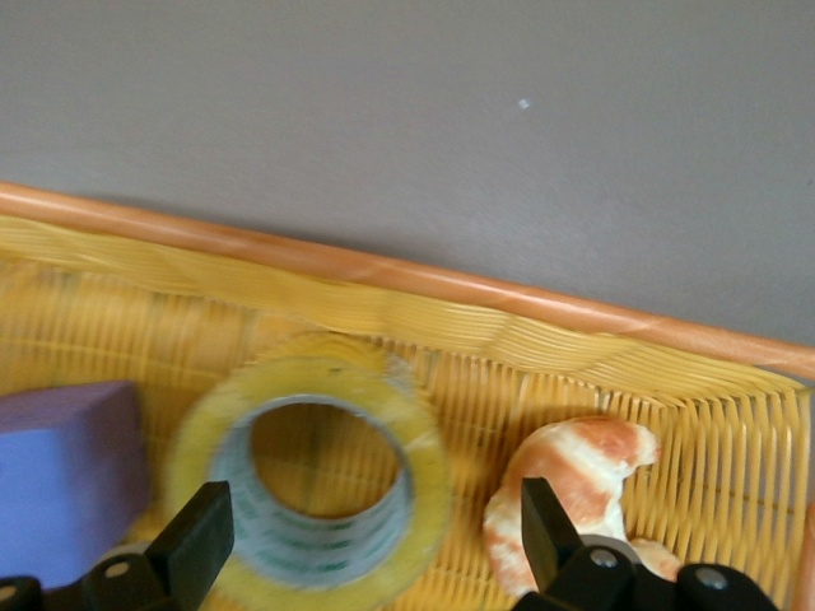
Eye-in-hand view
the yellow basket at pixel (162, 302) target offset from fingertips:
left 10.2 cm, up 5.5 cm, forward 6.9 cm
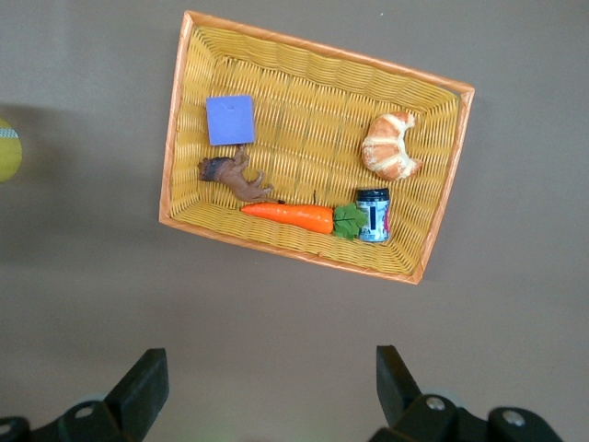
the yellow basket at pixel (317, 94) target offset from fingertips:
right 4.6 cm, up 20.5 cm, forward 38.7 cm
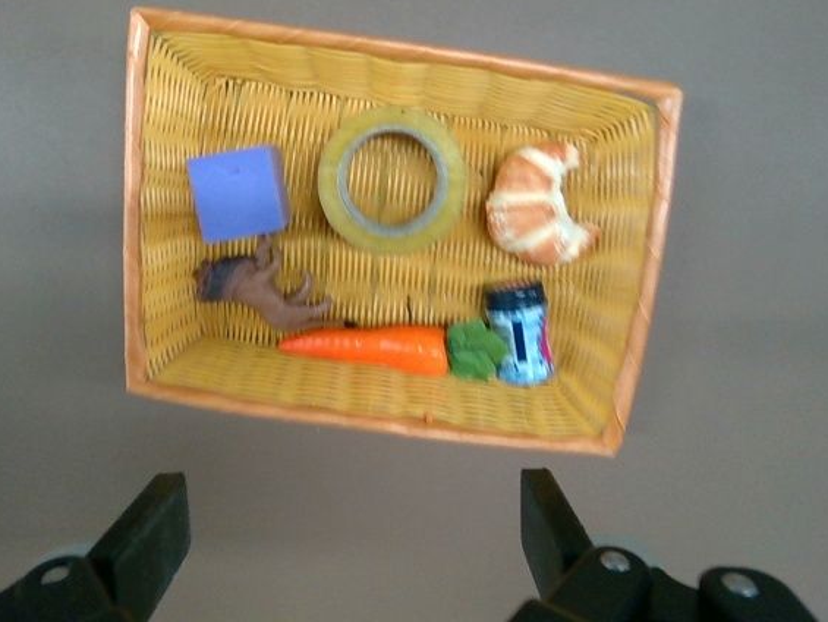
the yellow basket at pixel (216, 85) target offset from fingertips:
left 12.6 cm, up 17.3 cm, forward 30.5 cm
